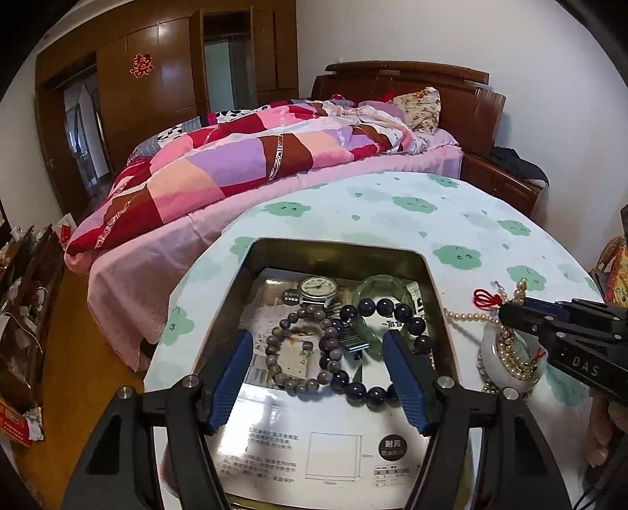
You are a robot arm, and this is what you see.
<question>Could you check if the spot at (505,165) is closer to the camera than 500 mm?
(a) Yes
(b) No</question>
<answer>(b) No</answer>
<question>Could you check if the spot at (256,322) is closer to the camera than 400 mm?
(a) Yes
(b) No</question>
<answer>(a) Yes</answer>
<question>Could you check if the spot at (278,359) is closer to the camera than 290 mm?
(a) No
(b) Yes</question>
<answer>(b) Yes</answer>
